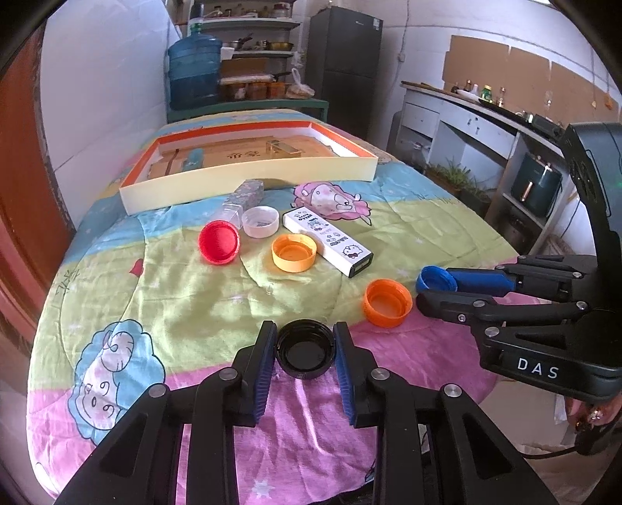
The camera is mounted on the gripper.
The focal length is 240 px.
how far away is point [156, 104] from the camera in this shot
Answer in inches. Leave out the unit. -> 23.3
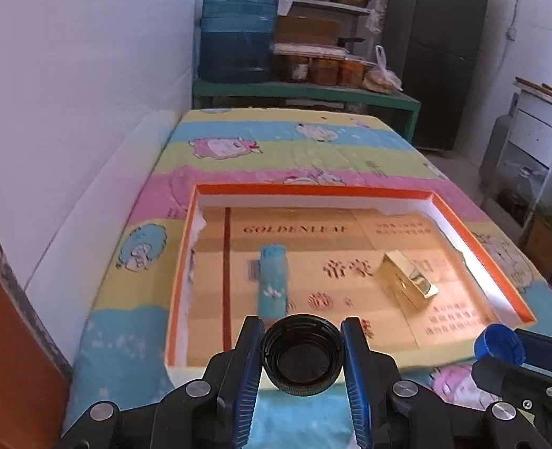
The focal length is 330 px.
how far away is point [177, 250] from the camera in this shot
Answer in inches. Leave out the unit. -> 12.0
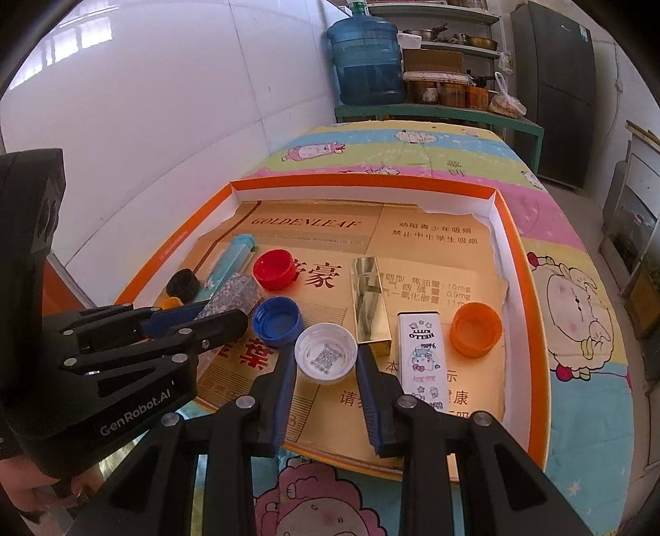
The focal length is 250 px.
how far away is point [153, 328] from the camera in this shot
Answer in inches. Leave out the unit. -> 4.9
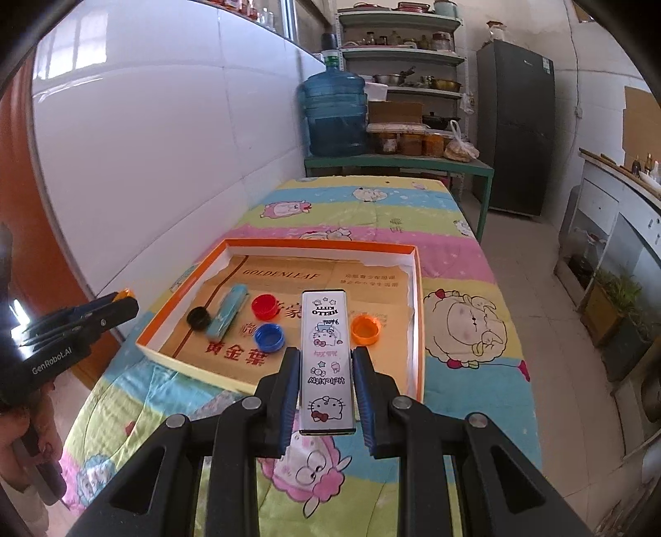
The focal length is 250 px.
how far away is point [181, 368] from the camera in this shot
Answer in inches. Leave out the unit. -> 8.5
